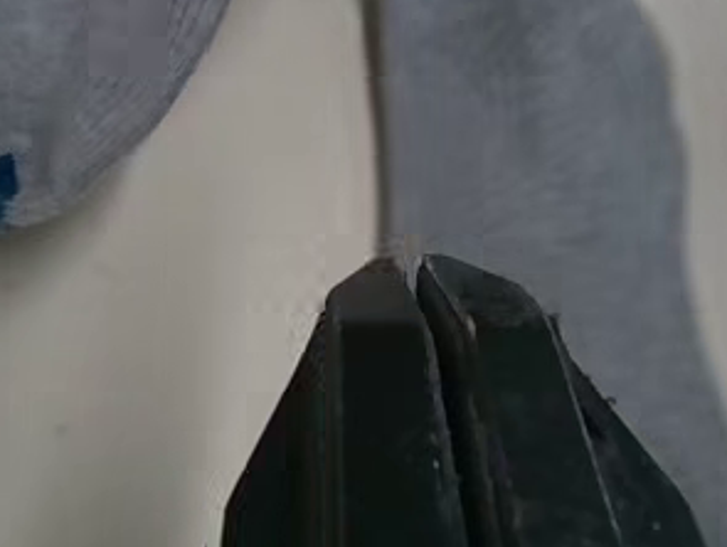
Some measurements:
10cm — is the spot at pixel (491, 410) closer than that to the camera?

yes

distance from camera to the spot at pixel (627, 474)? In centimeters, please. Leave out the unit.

6.9

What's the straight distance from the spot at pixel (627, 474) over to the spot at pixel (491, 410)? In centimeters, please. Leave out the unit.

1.0

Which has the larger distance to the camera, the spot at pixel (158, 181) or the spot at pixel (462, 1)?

spot at pixel (462, 1)

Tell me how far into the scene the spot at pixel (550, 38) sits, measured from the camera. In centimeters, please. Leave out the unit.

23.7

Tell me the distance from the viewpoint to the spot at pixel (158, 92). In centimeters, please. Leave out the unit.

17.6

